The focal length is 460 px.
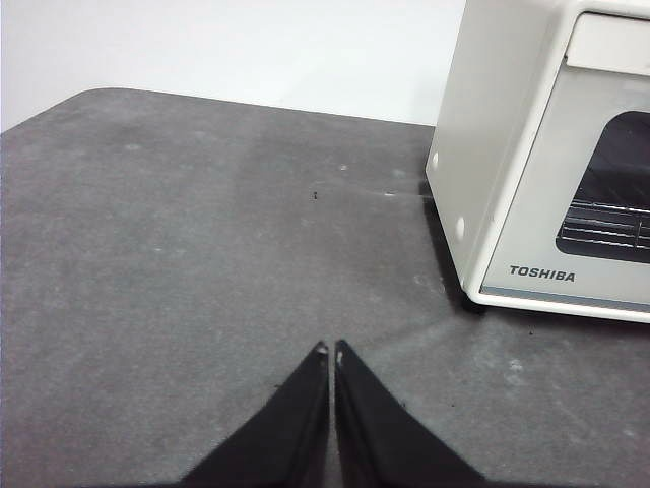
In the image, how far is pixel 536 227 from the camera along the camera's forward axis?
0.270 meters

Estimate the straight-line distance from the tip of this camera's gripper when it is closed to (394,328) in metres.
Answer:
0.192

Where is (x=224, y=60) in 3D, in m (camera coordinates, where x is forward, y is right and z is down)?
(0.652, -0.152, -0.259)

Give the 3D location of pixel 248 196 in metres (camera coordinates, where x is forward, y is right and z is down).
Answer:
(0.443, -0.081, -0.046)

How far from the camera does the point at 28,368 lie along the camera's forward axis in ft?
0.826

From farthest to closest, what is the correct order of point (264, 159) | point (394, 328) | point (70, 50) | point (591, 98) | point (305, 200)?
1. point (70, 50)
2. point (264, 159)
3. point (305, 200)
4. point (394, 328)
5. point (591, 98)

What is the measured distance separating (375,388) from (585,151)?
0.687ft

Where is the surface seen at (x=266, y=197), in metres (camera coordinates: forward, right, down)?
(0.446, -0.064, -0.045)

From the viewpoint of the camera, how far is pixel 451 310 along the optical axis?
13.05 inches

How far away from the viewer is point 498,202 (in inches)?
10.43

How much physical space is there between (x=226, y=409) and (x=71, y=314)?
12.4 centimetres

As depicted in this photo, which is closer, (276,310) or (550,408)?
(550,408)

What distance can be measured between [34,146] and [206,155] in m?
0.176

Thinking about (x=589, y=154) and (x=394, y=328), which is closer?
(x=589, y=154)

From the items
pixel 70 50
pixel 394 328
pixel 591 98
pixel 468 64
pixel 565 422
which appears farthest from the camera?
pixel 70 50

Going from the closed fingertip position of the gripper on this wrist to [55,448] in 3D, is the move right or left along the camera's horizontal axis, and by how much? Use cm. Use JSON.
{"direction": "left", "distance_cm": 13.0}

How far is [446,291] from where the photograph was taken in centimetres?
35.0

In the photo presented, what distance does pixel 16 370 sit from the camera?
0.819ft

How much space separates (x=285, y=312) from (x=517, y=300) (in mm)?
152

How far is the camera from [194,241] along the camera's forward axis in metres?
0.370

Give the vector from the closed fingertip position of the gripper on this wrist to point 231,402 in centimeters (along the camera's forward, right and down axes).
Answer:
(12.5, -5.5, 5.5)

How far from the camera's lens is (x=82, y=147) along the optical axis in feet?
1.629

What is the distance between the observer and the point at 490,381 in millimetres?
279

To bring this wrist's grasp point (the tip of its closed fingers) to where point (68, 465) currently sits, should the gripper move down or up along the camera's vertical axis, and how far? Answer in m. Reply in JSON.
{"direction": "down", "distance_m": 0.071}

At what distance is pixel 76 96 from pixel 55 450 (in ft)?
1.844

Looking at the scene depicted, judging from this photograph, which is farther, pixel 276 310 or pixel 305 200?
pixel 305 200

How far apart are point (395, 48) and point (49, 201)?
0.468 m
